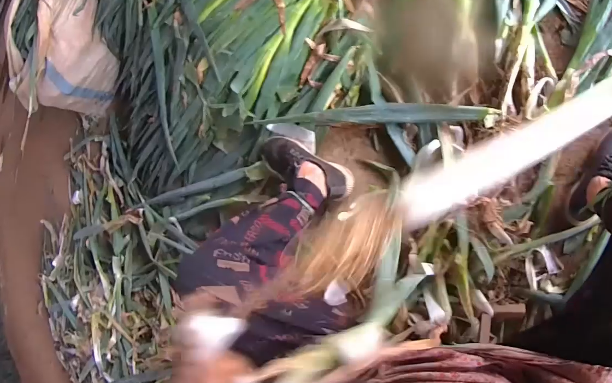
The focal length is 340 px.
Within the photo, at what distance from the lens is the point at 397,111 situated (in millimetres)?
714

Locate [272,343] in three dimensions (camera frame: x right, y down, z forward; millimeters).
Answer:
(-51, 198, 407)

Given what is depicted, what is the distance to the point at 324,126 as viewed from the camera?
81.9 centimetres

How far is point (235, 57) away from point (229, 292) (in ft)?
1.91

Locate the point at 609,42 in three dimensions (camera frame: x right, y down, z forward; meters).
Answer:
(0.678, -0.318, 0.469)

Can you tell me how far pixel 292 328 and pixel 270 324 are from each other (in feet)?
0.10

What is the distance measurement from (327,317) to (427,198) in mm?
292

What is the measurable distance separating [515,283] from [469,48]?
21.30 inches

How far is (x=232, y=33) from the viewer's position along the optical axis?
75.3 cm

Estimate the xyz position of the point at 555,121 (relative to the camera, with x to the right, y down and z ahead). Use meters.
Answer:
(0.191, -0.049, 0.203)

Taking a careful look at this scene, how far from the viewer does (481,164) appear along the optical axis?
0.22m

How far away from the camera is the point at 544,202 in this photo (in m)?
0.58

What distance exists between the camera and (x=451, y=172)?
23.2 cm

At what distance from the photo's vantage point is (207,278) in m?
0.44

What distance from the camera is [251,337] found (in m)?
0.41

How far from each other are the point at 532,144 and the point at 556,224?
0.52 metres

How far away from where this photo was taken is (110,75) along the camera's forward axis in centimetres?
111.9

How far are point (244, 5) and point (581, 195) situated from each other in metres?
0.88
